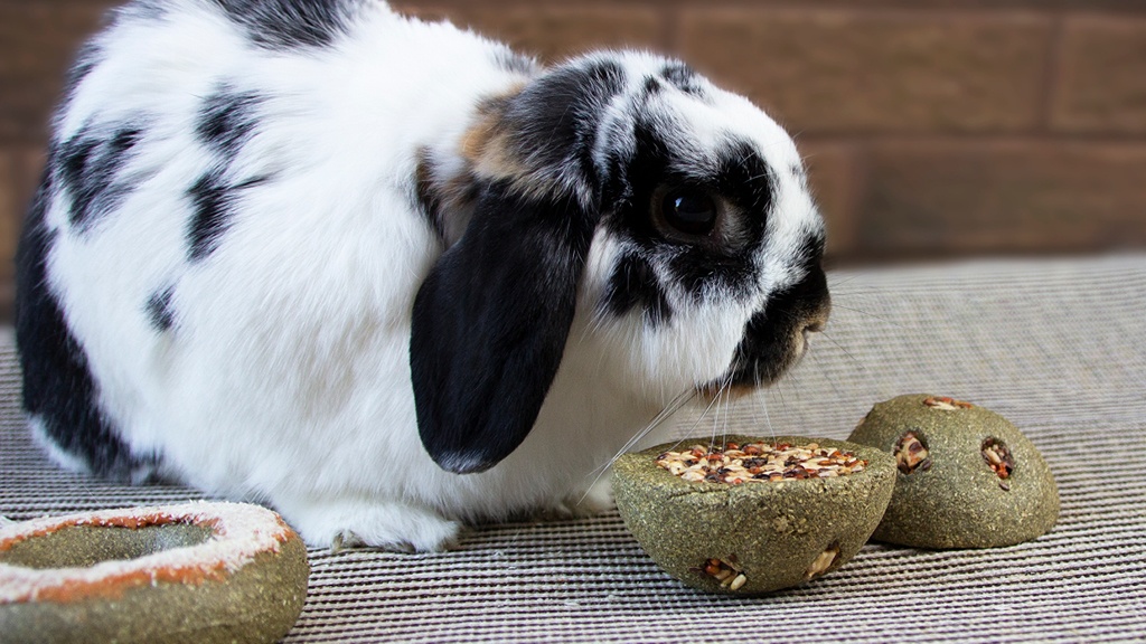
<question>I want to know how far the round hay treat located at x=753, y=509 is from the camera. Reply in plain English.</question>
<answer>Estimated at 43.1 centimetres.</answer>
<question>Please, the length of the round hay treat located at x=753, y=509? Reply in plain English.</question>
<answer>About 6.2 centimetres, I think.</answer>
